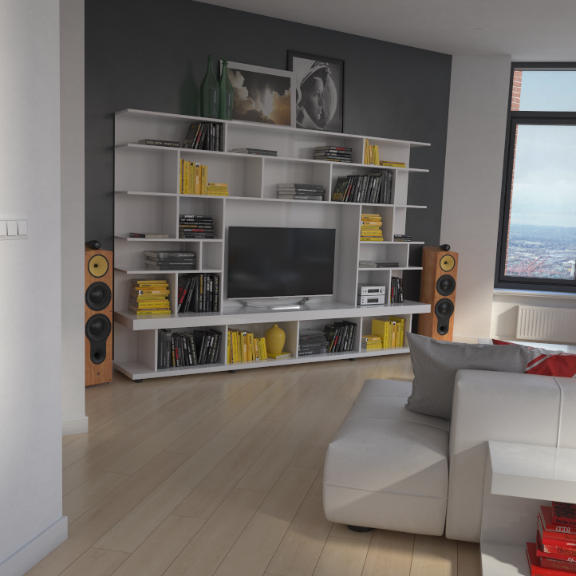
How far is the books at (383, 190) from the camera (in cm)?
677.9
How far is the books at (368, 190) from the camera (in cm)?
662.0
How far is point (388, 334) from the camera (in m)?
6.920
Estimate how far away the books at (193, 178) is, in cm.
570.5
